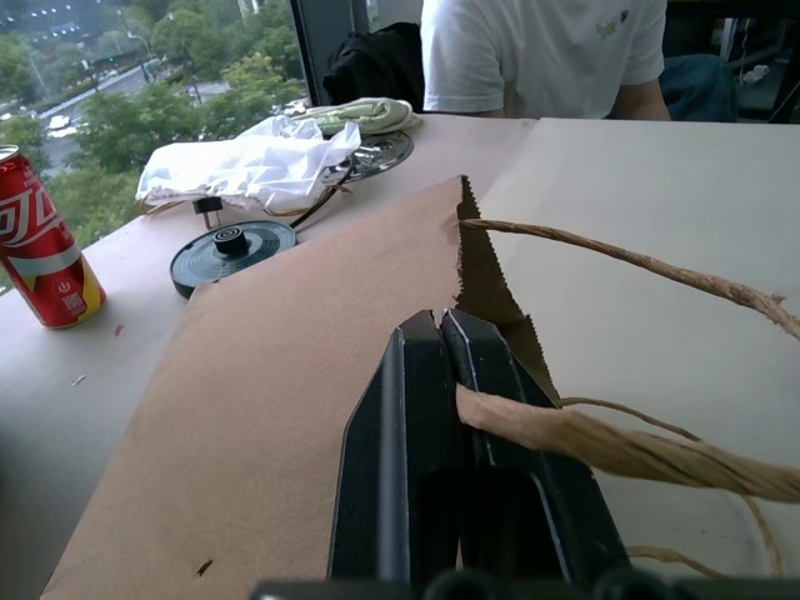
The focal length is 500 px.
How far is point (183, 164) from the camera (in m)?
0.621
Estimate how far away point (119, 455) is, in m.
0.166
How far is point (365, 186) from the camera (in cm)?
55.5
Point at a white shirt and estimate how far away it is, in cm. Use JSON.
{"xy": [538, 56], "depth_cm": 83.8}
